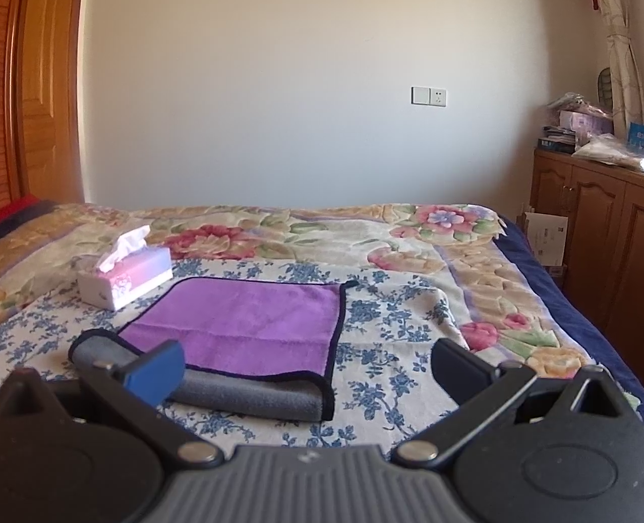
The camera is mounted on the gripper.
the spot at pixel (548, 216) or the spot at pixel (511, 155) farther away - the spot at pixel (511, 155)
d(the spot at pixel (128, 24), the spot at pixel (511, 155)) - 2.09 meters
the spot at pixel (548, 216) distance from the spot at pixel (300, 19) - 1.42 meters
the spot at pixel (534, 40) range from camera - 1.39 meters
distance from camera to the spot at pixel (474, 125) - 1.59 meters
